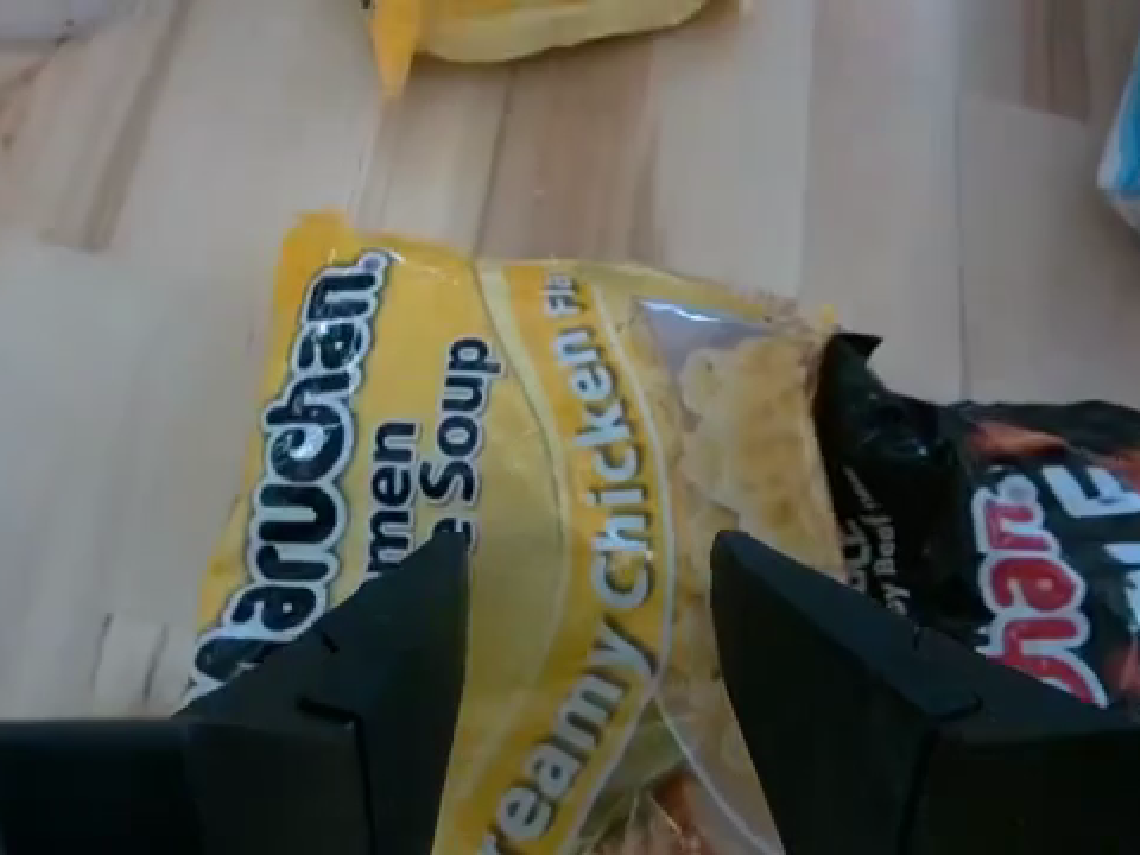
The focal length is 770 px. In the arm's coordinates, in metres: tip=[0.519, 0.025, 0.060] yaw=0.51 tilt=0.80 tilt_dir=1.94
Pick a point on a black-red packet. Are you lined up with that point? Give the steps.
Black-red packet: at (1046, 559)
Going straight down, the gripper lands at: (588, 570)
Error right in the picture: about 0.073 m
Error up in the picture: about 0.004 m
Picture right, in the arm's axes = (cos(yaw), sin(yaw)) = (cos(0.51), sin(0.51)) = (0.873, 0.488)
Picture up, in the arm's axes = (-sin(yaw), cos(yaw)) = (-0.488, 0.873)
Move = error right * picture right + error up * picture up = 0.073 * (0.873, 0.488) + 0.004 * (-0.488, 0.873) = (0.062, 0.039) m
Target = tip + move = (0.519, 0.025) + (0.062, 0.039) = (0.581, 0.064) m
Length of the move = sqrt(0.062^2 + 0.039^2) = 0.073 m
Lined up (within 0.02 m)? 0.073 >= 0.02, so no
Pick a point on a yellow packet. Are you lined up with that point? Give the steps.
Yellow packet: at (535, 514)
Going straight down, the gripper lands at: (588, 570)
Error right in the picture: about -0.009 m
Error up in the picture: about 0.007 m
Picture right, in the arm's axes = (cos(yaw), sin(yaw)) = (cos(0.51), sin(0.51)) = (0.873, 0.488)
Picture up, in the arm's axes = (-sin(yaw), cos(yaw)) = (-0.488, 0.873)
Move = error right * picture right + error up * picture up = -0.009 * (0.873, 0.488) + 0.007 * (-0.488, 0.873) = (-0.011, 0.002) m
Target = tip + move = (0.519, 0.025) + (-0.011, 0.002) = (0.508, 0.027) m
Length of the move = sqrt((-0.011)^2 + 0.002^2) = 0.011 m
Lined up (within 0.02 m)? 0.011 < 0.02, so yes
